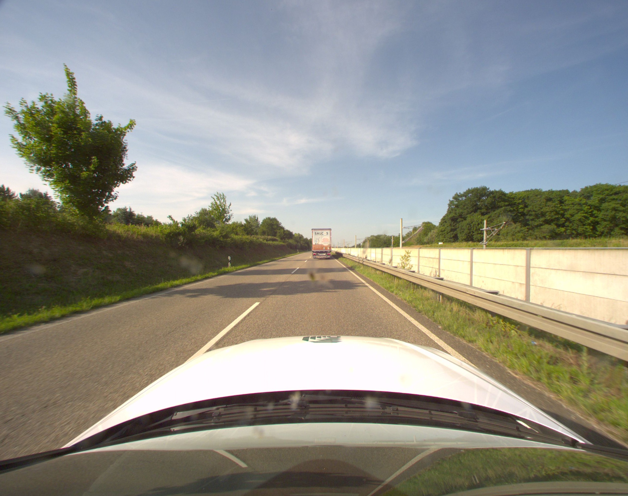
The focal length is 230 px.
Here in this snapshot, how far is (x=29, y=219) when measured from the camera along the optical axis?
9.46 meters

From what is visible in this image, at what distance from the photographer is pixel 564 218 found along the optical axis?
77.9 meters

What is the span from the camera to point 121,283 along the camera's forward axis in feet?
33.3

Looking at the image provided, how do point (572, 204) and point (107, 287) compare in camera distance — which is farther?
point (572, 204)

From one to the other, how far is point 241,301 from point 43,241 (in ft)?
30.8

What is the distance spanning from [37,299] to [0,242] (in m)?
3.16

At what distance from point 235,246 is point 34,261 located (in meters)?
21.7

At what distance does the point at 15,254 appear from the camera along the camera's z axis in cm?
808

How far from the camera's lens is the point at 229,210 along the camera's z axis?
2671 centimetres

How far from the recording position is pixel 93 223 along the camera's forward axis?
11.7 metres

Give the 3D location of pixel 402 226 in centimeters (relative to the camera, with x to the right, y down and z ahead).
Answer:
(1249, -303, 3512)

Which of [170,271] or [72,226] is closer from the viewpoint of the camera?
[72,226]

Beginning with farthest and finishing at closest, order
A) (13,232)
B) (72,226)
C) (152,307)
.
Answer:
(72,226) → (13,232) → (152,307)

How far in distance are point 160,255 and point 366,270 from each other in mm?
13029

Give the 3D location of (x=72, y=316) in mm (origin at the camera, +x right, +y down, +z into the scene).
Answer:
(-5610, 1580, 5356)

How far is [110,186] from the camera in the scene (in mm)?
11930

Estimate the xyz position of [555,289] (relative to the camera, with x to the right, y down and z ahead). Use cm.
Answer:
(1201, 216, 1189)

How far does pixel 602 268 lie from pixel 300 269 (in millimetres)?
15080

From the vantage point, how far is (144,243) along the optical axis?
49.4ft

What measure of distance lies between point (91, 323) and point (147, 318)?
99cm

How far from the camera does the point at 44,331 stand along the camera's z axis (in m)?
4.43

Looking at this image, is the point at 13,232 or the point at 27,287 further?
the point at 13,232

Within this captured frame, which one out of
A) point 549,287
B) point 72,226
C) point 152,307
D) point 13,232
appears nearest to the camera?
point 152,307
